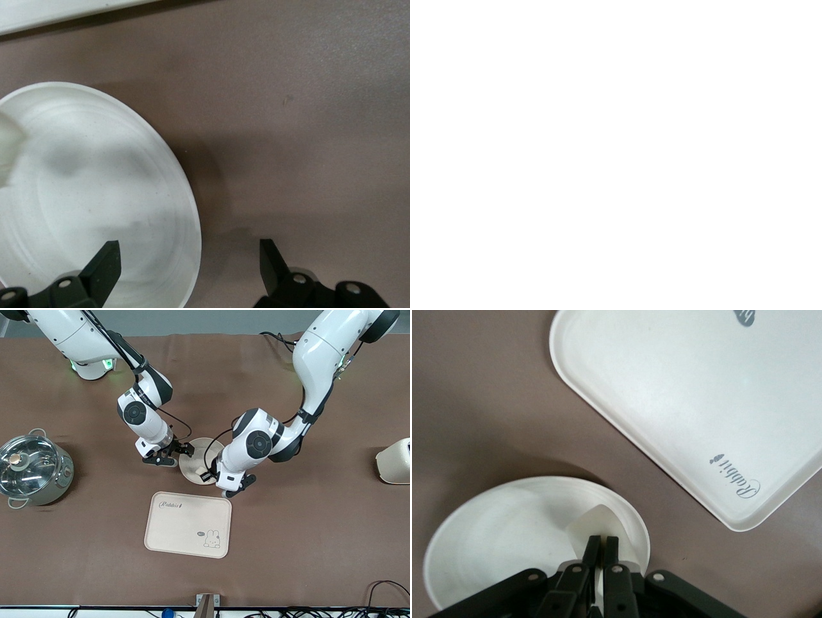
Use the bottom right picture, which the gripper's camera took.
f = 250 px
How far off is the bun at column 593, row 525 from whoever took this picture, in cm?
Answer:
Approximately 17.2cm.
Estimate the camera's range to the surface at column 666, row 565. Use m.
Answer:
Roughly 0.295m from the viewpoint.
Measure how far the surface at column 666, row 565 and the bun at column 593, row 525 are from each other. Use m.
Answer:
It comes to 0.163m.
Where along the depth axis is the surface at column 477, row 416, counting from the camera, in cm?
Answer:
That's 18.3cm.
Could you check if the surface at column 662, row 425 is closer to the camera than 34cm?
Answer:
Yep
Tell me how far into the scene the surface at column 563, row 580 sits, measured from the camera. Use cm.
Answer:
The depth is 11.2cm.
